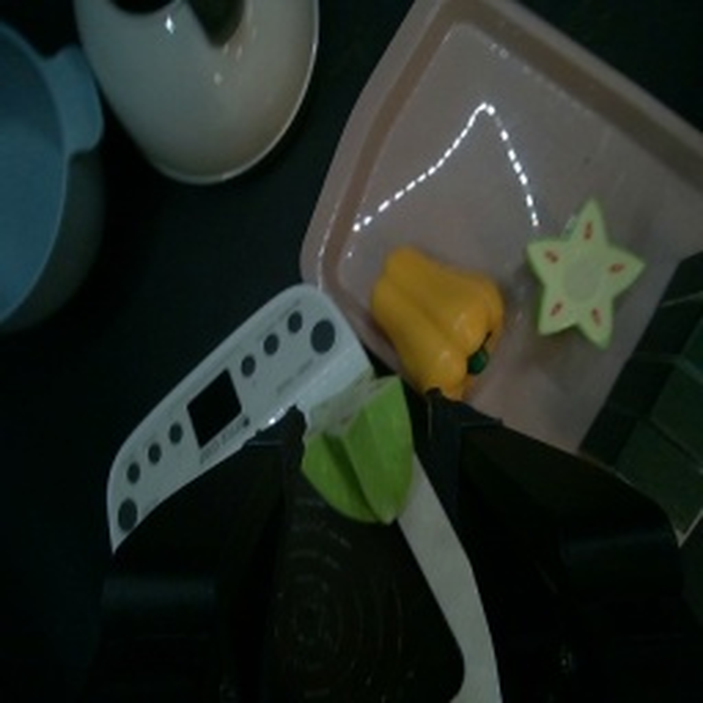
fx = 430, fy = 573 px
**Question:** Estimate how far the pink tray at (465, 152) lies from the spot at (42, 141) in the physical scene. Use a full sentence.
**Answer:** Measured in 3D, the distance from the spot at (42, 141) to the pink tray at (465, 152) is 10.0 inches.

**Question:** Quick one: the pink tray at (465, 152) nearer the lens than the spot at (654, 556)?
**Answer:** No

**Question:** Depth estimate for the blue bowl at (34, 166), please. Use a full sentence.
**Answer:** The picture puts the blue bowl at (34, 166) at a depth of 10.4 inches.

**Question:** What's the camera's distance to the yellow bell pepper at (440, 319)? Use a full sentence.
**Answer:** The yellow bell pepper at (440, 319) appears at a camera distance of 7.4 inches.

